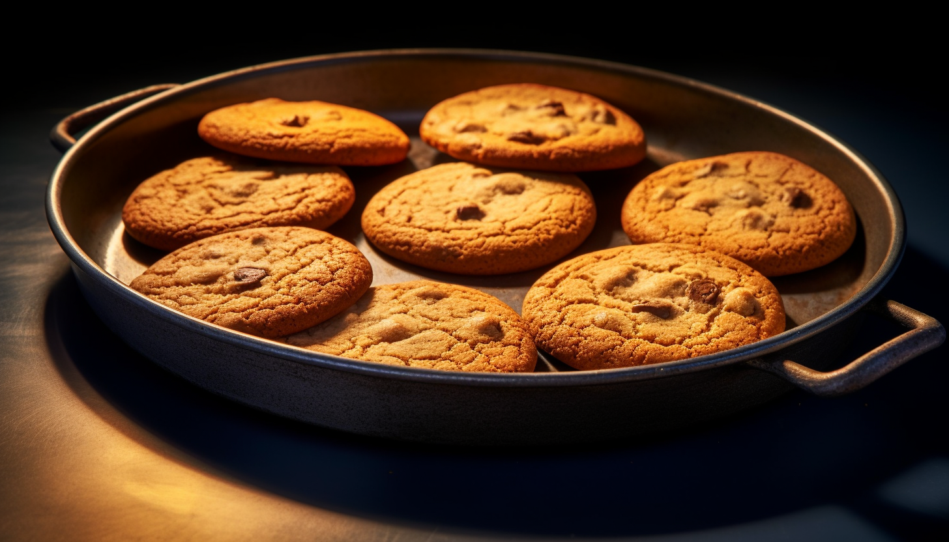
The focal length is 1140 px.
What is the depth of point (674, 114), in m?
0.483
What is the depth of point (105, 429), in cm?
33.2
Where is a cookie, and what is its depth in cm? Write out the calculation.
Position in the image: (649, 305)
Edge pixels: (522, 313), (780, 300)
Apparent size = sqrt((780 - 522)^2 + (313 - 300)^2) = 258 px
True size ≈ 8.0 cm
Distance from the camera = focal length * true size / apparent size = 1140 * 8.0 / 258 = 35.3 cm
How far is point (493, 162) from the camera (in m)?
0.428
